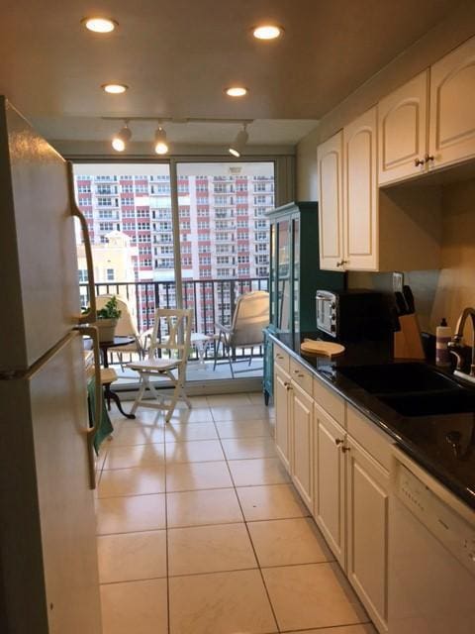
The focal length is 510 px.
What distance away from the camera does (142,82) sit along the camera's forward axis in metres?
2.62

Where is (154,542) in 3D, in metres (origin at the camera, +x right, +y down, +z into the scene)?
(-0.43, 1.16, 2.64)

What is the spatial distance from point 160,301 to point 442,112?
4252mm

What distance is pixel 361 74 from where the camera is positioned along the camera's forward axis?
2553mm

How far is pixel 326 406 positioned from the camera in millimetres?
2352

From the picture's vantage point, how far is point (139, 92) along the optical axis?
9.12ft

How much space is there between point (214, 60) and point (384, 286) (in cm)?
171

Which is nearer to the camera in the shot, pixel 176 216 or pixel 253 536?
pixel 253 536

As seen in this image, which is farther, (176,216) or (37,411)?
(176,216)

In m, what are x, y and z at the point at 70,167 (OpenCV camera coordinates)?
(-0.49, -0.44, 1.51)

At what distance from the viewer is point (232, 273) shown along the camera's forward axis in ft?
18.7

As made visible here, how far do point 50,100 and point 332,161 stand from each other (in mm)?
1671

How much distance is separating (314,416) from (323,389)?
23 centimetres

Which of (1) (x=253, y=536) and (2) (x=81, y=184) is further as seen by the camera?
(2) (x=81, y=184)

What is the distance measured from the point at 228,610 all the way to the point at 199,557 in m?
0.40

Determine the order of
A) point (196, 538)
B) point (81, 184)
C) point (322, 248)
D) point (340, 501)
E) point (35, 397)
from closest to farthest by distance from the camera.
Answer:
point (35, 397), point (340, 501), point (196, 538), point (322, 248), point (81, 184)

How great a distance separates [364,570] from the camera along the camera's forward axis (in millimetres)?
1931

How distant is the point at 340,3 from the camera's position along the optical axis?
1.83 metres

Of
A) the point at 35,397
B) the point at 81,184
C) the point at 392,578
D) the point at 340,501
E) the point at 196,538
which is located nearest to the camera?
the point at 35,397

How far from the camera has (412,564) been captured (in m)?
1.49

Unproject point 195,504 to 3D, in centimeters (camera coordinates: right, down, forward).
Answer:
(-25, 110, 301)

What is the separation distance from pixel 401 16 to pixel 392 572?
1.98 meters

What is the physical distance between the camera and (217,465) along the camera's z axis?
3562mm
